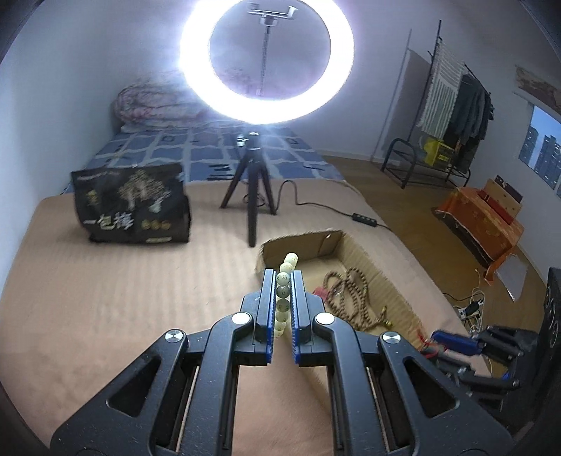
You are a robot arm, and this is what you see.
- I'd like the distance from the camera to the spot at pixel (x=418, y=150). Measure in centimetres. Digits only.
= 163.4
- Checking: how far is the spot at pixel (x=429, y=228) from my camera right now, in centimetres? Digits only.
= 124.3
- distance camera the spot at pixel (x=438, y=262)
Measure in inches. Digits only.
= 38.8
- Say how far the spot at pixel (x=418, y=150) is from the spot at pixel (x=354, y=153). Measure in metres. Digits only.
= 0.652
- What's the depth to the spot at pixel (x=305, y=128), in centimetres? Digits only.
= 166.5
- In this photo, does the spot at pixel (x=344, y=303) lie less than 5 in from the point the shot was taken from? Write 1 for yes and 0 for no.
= 0
